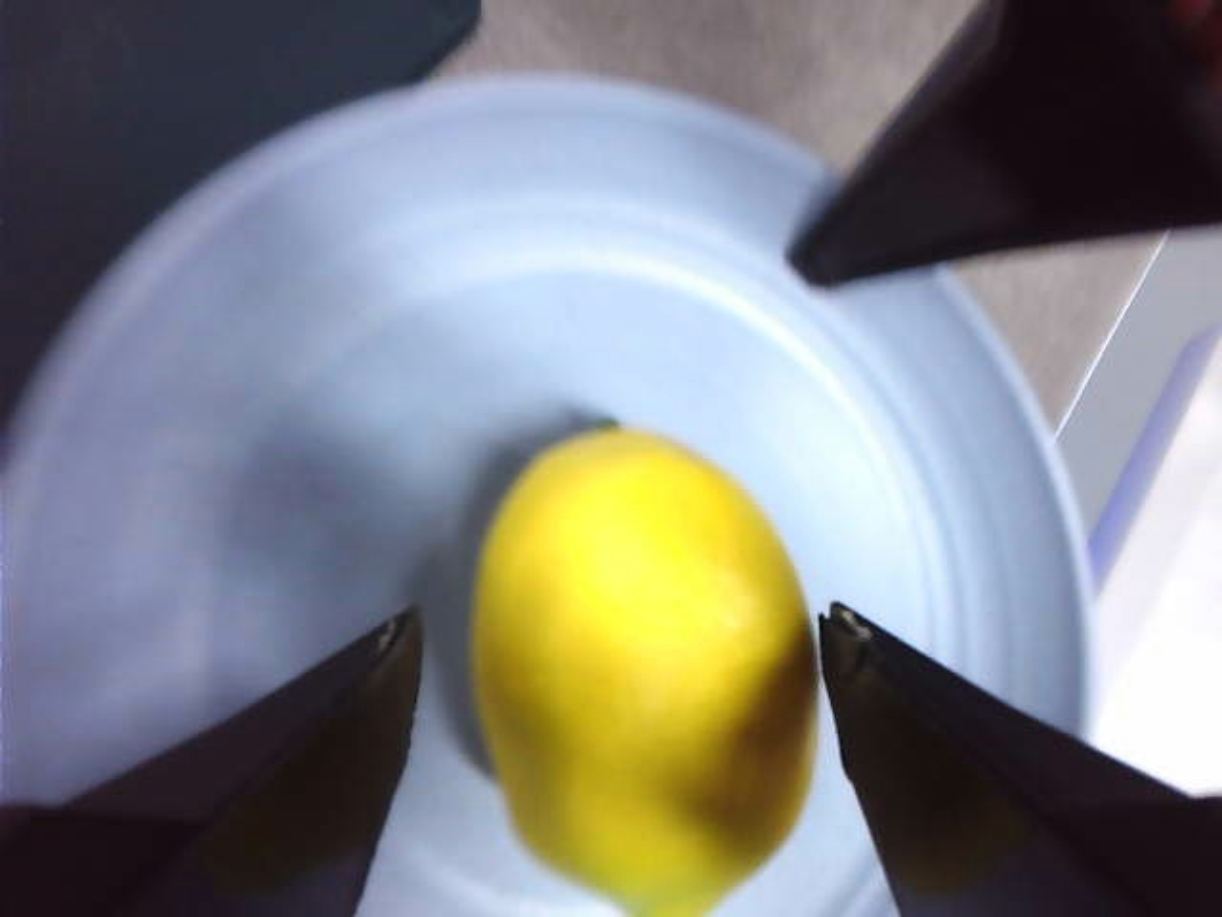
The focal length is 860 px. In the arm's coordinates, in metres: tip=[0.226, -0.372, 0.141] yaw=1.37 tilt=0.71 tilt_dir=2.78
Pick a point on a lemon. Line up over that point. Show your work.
Lemon: pixel (642, 648)
Spot straight below the gripper: (625, 635)
Error right in the picture ≈ 0.002 m
Error up in the picture ≈ -0.003 m
Picture right, in the arm's axes = (cos(yaw), sin(yaw)) = (cos(1.37), sin(1.37)) = (0.199, 0.980)
Picture up, in the arm's axes = (-sin(yaw), cos(yaw)) = (-0.980, 0.199)
Move = error right × picture right + error up × picture up = 0.002 × (0.199, 0.980) + (-0.003) × (-0.980, 0.199) = (0.003, 0.001) m
Goal = tip + move = (0.226, -0.372) + (0.003, 0.001) = (0.229, -0.371) m
Length of the move = √(0.003² + 0.001²) = 0.003 m
Lined up before the move (within 0.02 m)? 0.003 < 0.02, so yes
